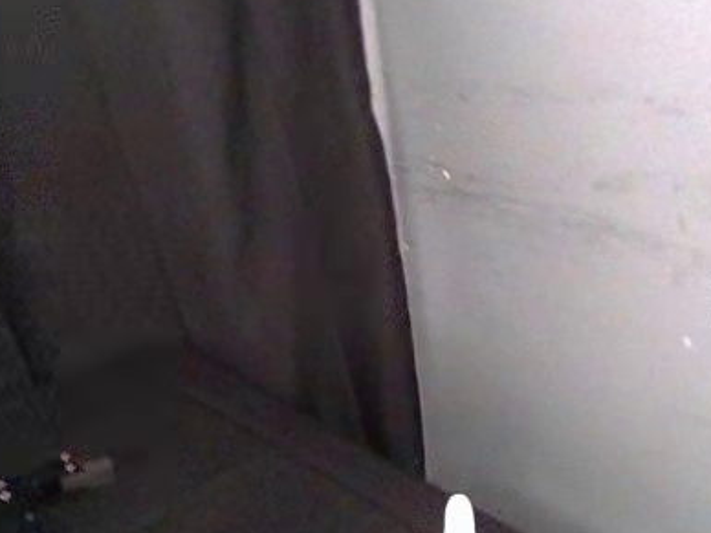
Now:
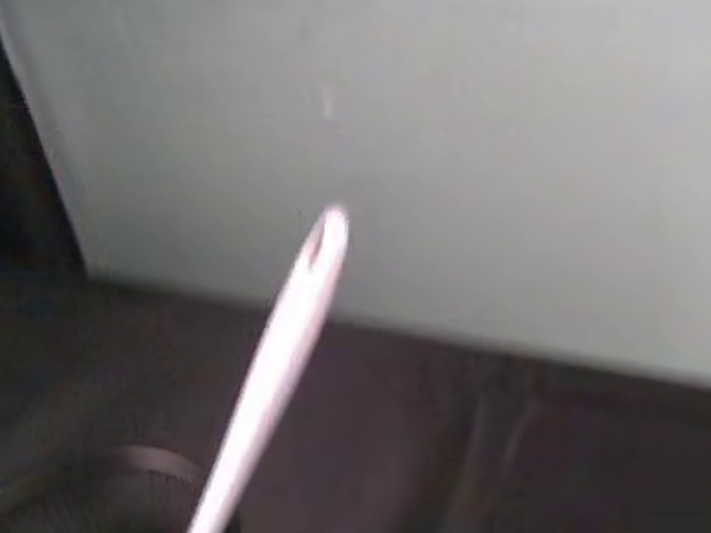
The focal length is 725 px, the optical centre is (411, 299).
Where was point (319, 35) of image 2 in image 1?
[690, 284]
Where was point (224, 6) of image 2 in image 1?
[599, 241]
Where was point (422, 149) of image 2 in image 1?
out of view
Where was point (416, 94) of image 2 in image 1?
out of view
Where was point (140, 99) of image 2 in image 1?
[501, 298]
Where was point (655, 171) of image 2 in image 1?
out of view
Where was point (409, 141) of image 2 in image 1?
out of view
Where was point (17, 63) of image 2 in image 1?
[402, 248]
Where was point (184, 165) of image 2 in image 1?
[529, 360]
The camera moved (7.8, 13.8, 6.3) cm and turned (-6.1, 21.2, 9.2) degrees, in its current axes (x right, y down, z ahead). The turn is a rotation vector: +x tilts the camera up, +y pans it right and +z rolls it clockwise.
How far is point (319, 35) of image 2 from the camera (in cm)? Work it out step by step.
Match in image 1: (690, 284)
Lens distortion: small
Without the rotation = (690, 284) rotated by (6.1, -21.2, -9.2) degrees = (400, 188)
Parallax in y = 188 - 35 = 153 px
Pixels from centre = 188 - 299 = -111 px
Depth = (focal length * move down - pixels from centre * move ahead) / parallax = (725 * 13.8 - (-111) * 6.3) / 153 = (10005 - (-699.3)) / 153 = 10704.3 / 153 = 70.0 cm
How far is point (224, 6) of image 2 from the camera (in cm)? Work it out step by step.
Match in image 1: (599, 241)
Lens distortion: small
Without the rotation = (599, 241) rotated by (6.1, -21.2, -9.2) degrees = (310, 156)
Parallax in y = 156 - 6 = 150 px
Pixels from centre = 156 - 299 = -143 px
Depth = (focal length * move down - pixels from centre * move ahead) / parallax = (725 * 13.8 - (-143) * 6.3) / 150 = (10005 - (-900.9)) / 150 = 10905.9 / 150 = 72.7 cm
